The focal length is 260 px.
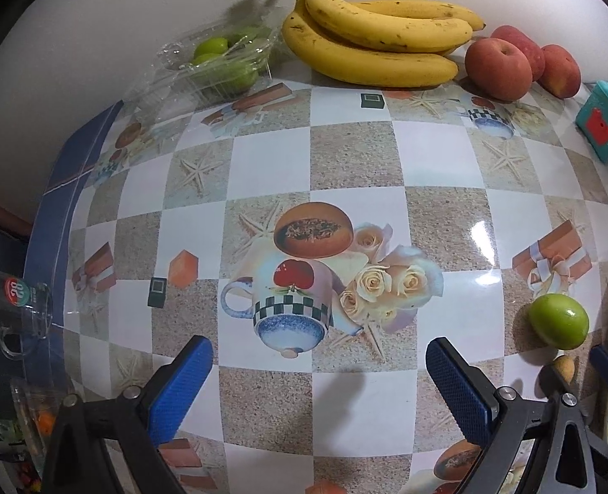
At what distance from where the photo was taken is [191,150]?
0.22m

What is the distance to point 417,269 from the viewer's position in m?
0.15

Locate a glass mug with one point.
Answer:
[18, 307]

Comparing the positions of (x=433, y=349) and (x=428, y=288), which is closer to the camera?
(x=433, y=349)

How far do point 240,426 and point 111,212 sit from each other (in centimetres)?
24.6

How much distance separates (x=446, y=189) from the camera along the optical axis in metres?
0.16

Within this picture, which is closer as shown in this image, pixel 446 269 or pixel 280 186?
pixel 446 269

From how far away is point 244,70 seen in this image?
0.667 feet

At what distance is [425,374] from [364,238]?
3.82 inches

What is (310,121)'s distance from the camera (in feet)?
0.65

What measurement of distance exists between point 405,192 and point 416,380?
0.414 ft

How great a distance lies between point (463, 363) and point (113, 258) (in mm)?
285

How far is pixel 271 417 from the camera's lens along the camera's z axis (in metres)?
0.14

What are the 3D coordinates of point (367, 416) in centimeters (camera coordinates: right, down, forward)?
(3.9, 10.6, 13.2)

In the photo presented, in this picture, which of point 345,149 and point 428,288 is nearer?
point 428,288

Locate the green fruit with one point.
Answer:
(558, 321)

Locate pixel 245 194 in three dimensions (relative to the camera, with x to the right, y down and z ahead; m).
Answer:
(-0.045, -0.040, 0.191)

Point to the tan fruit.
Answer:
(564, 367)

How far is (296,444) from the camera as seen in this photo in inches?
5.27

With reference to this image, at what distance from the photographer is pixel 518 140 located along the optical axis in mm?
160
